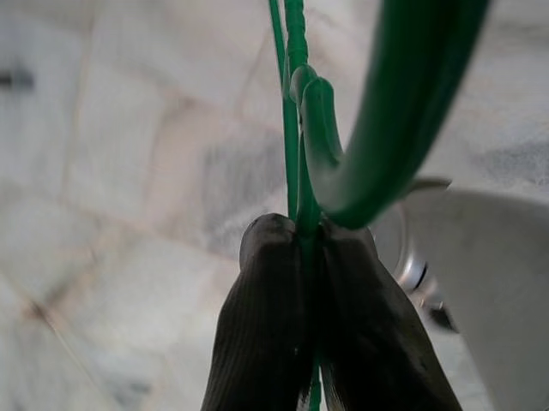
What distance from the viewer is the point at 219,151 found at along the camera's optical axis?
24.43 inches

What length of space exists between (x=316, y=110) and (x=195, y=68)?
0.570 metres

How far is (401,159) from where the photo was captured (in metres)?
0.082

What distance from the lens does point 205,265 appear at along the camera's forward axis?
2.148ft

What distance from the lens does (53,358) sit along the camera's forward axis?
726 millimetres

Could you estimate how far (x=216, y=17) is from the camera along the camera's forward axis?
1.912 ft

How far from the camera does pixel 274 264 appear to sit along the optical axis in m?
0.070

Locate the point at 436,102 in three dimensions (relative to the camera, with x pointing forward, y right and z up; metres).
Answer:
(0.077, 0.035, 0.023)

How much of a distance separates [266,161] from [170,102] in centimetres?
19.4

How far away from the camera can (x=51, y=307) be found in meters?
0.696

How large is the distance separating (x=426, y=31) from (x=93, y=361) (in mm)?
847

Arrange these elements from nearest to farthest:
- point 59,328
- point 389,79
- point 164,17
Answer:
1. point 389,79
2. point 164,17
3. point 59,328

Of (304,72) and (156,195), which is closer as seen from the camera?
(304,72)

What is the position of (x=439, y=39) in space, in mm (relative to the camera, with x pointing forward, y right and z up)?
(69, 32, 33)

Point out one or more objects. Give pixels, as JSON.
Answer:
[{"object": "green hanger", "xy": [378, 128]}]

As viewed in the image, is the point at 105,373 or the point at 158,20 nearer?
the point at 158,20

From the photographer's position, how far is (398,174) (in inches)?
3.30

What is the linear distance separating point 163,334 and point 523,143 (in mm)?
772
